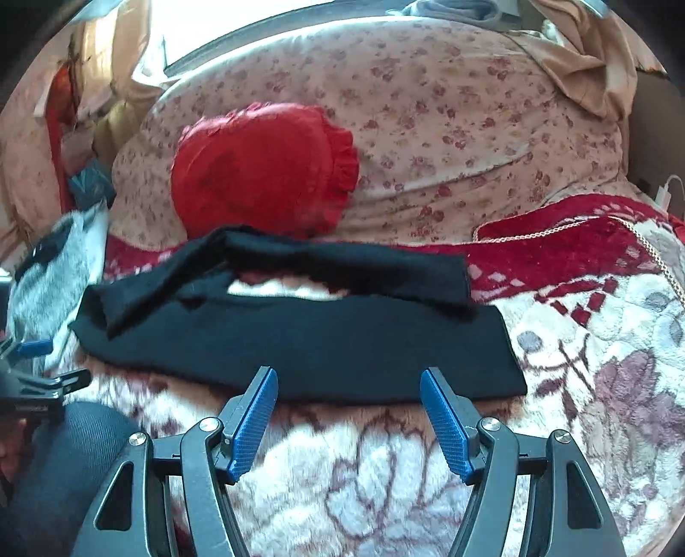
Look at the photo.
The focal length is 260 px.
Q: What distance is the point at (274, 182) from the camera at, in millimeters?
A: 417 mm
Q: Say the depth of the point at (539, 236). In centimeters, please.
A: 30.7 cm
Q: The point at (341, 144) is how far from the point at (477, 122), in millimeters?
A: 308 mm
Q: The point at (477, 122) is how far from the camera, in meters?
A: 0.414 m
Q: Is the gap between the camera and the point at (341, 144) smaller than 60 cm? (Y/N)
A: Y
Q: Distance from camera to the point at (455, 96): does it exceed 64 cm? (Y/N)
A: N
